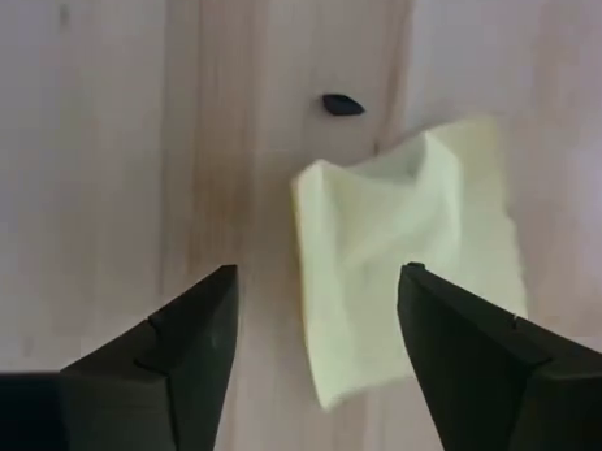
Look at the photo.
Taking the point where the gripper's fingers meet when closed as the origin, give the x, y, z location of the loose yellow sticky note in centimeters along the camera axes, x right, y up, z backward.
(1.6, 0.0, -2.1)
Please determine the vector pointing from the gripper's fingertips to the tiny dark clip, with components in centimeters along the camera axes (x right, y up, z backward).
(0.6, 5.1, -1.6)
